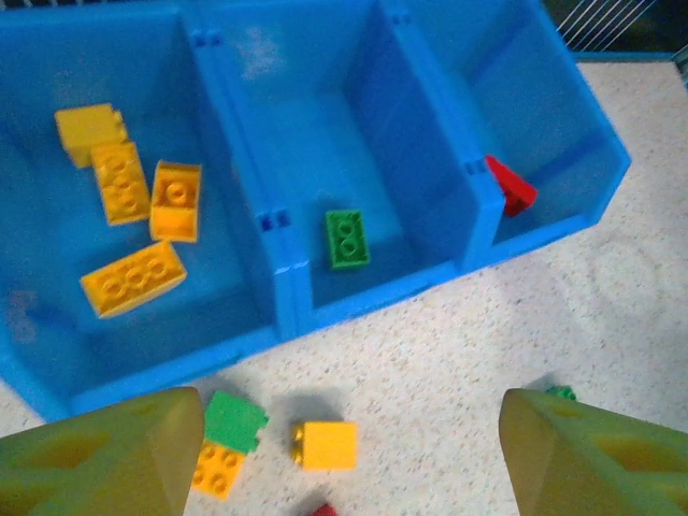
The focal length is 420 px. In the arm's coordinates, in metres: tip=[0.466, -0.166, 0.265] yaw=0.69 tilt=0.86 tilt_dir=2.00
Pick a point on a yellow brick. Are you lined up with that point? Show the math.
Yellow brick: at (144, 274)
Spot straight below the gripper: (259, 409)
Gap right in the picture ≈ -0.089 m
Gap up in the picture ≈ 0.092 m
Picture right, in the arm's axes = (cos(yaw), sin(yaw)) = (cos(0.69), sin(0.69)) = (0.771, 0.637)
Picture up, in the arm's axes = (-sin(yaw), cos(yaw)) = (-0.637, 0.771)
Move = gap right × picture right + gap up × picture up = -0.089 × (0.771, 0.637) + 0.092 × (-0.637, 0.771) = (-0.127, 0.014) m
New position = tip + move = (0.466, -0.166) + (-0.127, 0.014) = (0.339, -0.152) m
Distance to move = √((-0.127)² + 0.014²) = 0.128 m
Lined up (within 0.02 m)? 0.128 ≥ 0.02, so no
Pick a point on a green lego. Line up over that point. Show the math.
Green lego: at (347, 241)
Spot straight below the gripper: (259, 409)
Gap right in the picture ≈ 0.064 m
Gap up in the picture ≈ 0.134 m
Picture right, in the arm's axes = (cos(yaw), sin(yaw)) = (cos(0.69), sin(0.69)) = (0.771, 0.637)
Picture up, in the arm's axes = (-sin(yaw), cos(yaw)) = (-0.637, 0.771)
Move = gap right × picture right + gap up × picture up = 0.064 × (0.771, 0.637) + 0.134 × (-0.637, 0.771) = (-0.036, 0.144) m
New position = tip + move = (0.466, -0.166) + (-0.036, 0.144) = (0.430, -0.022) m
Distance to move = √((-0.036)² + 0.144²) = 0.148 m
Already lined up (within 0.02 m)? 0.148 ≥ 0.02, so no
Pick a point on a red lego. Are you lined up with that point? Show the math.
Red lego: at (519, 192)
Spot straight below the gripper: (259, 409)
Gap right in the picture ≈ 0.234 m
Gap up in the picture ≈ 0.201 m
Picture right, in the arm's axes = (cos(yaw), sin(yaw)) = (cos(0.69), sin(0.69)) = (0.771, 0.637)
Picture up, in the arm's axes = (-sin(yaw), cos(yaw)) = (-0.637, 0.771)
Move = gap right × picture right + gap up × picture up = 0.234 × (0.771, 0.637) + 0.201 × (-0.637, 0.771) = (0.052, 0.304) m
New position = tip + move = (0.466, -0.166) + (0.052, 0.304) = (0.518, 0.138) m
Distance to move = √(0.052² + 0.304²) = 0.308 m
Lined up (within 0.02 m)? 0.308 ≥ 0.02, so no
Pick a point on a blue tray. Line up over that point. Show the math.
Blue tray: at (314, 106)
Spot straight below the gripper: (259, 409)
Gap right in the picture ≈ 0.033 m
Gap up in the picture ≈ 0.281 m
Picture right, in the arm's axes = (cos(yaw), sin(yaw)) = (cos(0.69), sin(0.69)) = (0.771, 0.637)
Picture up, in the arm's axes = (-sin(yaw), cos(yaw)) = (-0.637, 0.771)
Move = gap right × picture right + gap up × picture up = 0.033 × (0.771, 0.637) + 0.281 × (-0.637, 0.771) = (-0.154, 0.238) m
New position = tip + move = (0.466, -0.166) + (-0.154, 0.238) = (0.312, 0.072) m
Distance to move = √((-0.154)² + 0.238²) = 0.283 m
Already lined up (within 0.02 m)? 0.283 ≥ 0.02, so no
